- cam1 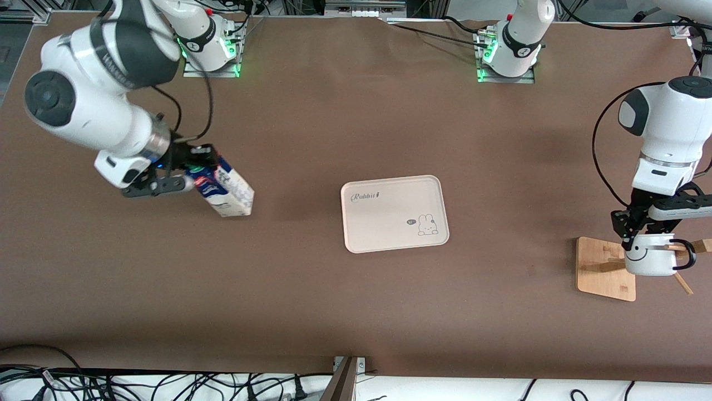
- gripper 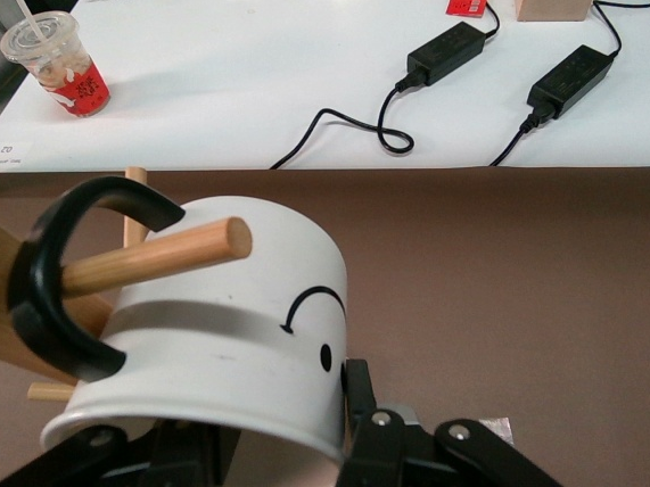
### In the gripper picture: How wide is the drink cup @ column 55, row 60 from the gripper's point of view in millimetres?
85mm

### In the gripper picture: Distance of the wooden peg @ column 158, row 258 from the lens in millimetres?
106mm

